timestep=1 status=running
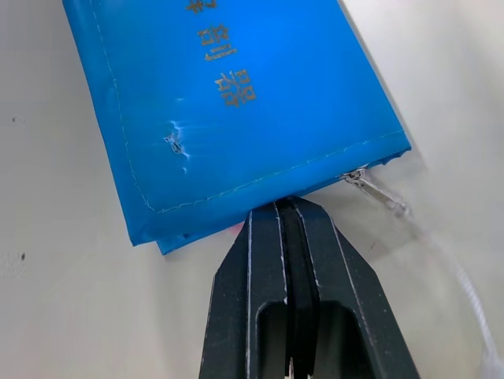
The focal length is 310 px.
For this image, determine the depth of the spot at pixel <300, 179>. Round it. 9 cm
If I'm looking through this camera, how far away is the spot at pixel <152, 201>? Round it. 9 cm
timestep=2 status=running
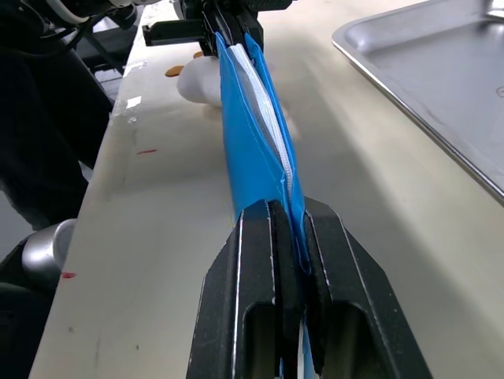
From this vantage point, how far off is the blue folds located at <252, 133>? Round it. 12 cm
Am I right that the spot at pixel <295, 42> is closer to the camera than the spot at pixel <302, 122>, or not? no
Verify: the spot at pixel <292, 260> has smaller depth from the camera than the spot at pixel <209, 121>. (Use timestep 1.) yes
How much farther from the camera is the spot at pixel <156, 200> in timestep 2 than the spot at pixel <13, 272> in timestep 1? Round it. 11 cm
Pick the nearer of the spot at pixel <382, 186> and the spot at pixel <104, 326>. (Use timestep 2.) the spot at pixel <104, 326>
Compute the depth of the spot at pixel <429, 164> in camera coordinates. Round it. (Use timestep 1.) 11 cm
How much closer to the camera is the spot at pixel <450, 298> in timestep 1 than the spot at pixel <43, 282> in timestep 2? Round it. 24 cm
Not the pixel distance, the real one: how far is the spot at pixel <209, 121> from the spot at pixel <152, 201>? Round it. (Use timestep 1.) 3 cm
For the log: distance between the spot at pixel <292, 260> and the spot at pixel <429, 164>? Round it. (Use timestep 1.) 7 cm
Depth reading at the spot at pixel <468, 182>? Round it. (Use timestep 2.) 17 cm
